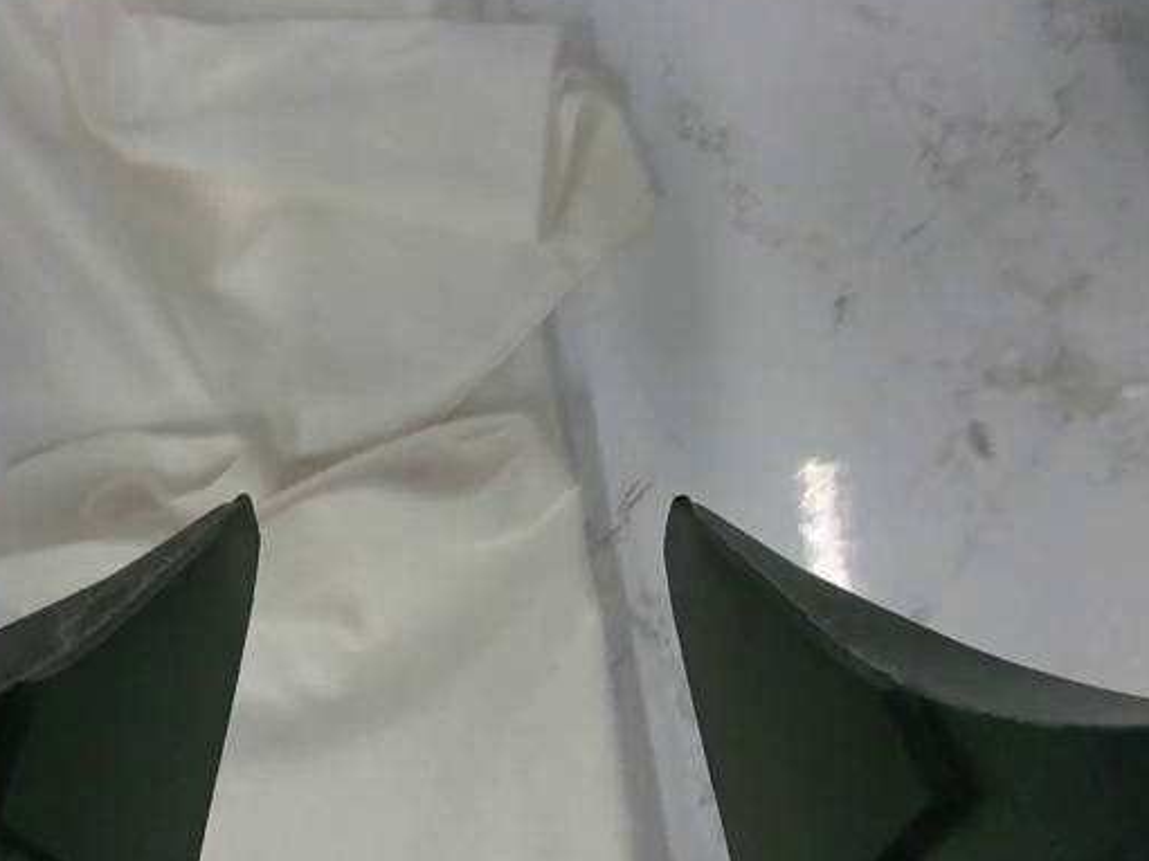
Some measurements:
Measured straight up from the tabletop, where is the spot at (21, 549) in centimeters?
2.4 cm
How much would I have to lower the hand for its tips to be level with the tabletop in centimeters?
14.4 cm
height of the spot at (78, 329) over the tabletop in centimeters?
1.7 cm
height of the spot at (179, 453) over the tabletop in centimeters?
3.3 cm
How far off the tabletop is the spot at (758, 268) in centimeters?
0.0 cm
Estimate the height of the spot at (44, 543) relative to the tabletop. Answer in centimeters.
2.6 cm
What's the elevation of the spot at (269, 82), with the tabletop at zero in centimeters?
0.0 cm
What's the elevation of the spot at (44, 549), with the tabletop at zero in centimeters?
2.7 cm
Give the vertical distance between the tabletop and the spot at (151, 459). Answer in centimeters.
3.3 cm
